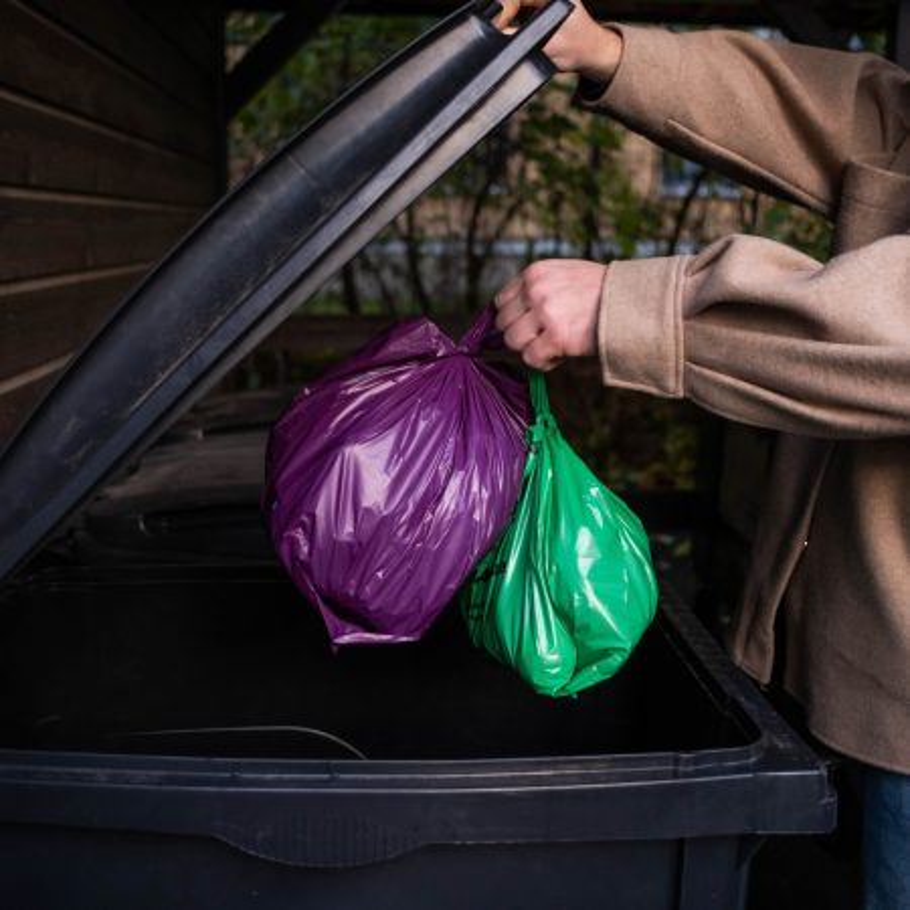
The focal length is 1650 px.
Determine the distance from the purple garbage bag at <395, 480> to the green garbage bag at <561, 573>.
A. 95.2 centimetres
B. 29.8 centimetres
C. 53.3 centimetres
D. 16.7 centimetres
D.
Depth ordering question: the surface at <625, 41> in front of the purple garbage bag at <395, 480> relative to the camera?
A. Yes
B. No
B.
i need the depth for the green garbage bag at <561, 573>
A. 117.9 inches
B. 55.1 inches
B.
